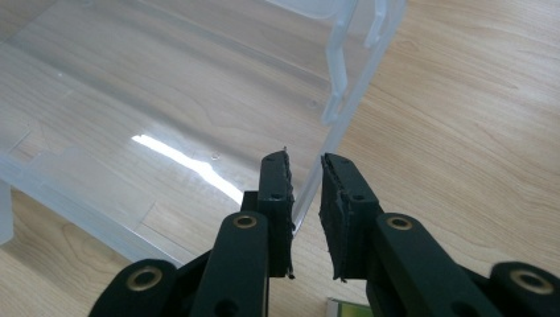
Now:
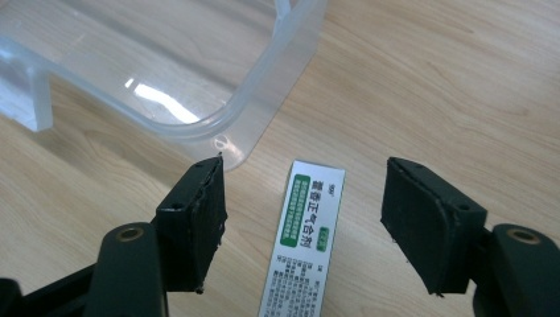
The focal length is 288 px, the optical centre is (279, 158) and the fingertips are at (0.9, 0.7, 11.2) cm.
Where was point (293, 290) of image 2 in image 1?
out of view
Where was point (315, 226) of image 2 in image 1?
out of view
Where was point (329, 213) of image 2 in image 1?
out of view
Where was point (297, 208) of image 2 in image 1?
out of view
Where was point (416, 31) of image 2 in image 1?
[455, 88]
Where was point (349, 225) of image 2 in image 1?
out of view
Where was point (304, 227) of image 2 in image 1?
out of view
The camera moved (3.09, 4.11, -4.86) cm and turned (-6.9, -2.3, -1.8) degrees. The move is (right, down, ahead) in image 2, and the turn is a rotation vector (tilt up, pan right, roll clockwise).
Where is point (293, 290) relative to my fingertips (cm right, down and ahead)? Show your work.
Same point in image 1: out of view, so can't triangulate
Depth by eye ~ 12.9 cm
Right of the camera = (x - centre x) * depth / focal length = (293 - 279) * 12.9 / 288 = 0.6 cm
Down from the camera = (y - centre y) * depth / focal length = (290 - 158) * 12.9 / 288 = 5.9 cm
Offset = (right, down, depth) - fingertips = (0.6, 5.9, 12.9) - (0.9, 0.7, 11.2) = (-0.3, 5.2, 1.7) cm
Between the fingers? no
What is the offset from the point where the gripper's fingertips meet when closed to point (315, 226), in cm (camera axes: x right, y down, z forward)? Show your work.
Same point in image 1: out of view, so can't triangulate
Depth by eye ~ 13.7 cm
Right of the camera = (x - centre x) * depth / focal length = (315 - 279) * 13.7 / 288 = 1.7 cm
Down from the camera = (y - centre y) * depth / focal length = (226 - 158) * 13.7 / 288 = 3.2 cm
Offset = (right, down, depth) - fingertips = (1.7, 3.2, 13.7) - (0.9, 0.7, 11.2) = (0.8, 2.5, 2.5) cm
Between the fingers? no
